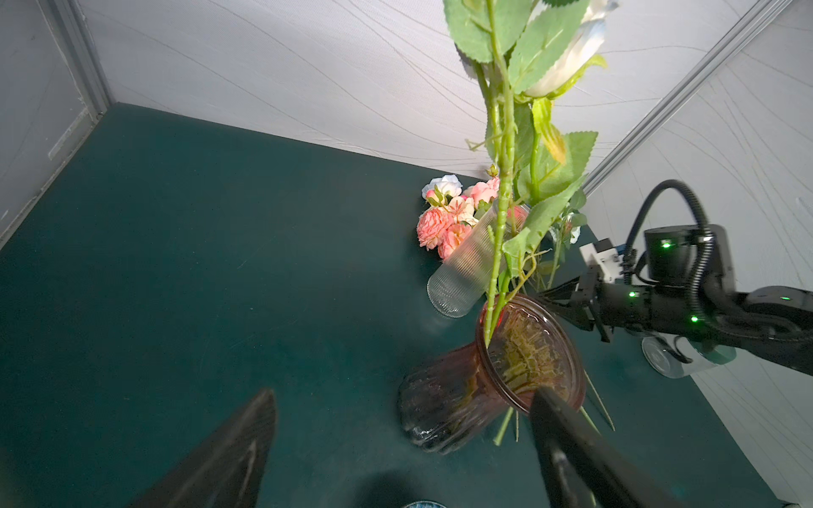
If this scene were split into depth-ordered layers for compositing, would the layer for the vase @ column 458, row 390 sit above the layer for the coral bloom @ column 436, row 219?
(a) yes
(b) no
a
Would shifting the gripper to the right, as the camera sees it, shrink its sideways misalignment with the coral bloom?
(a) yes
(b) no
a
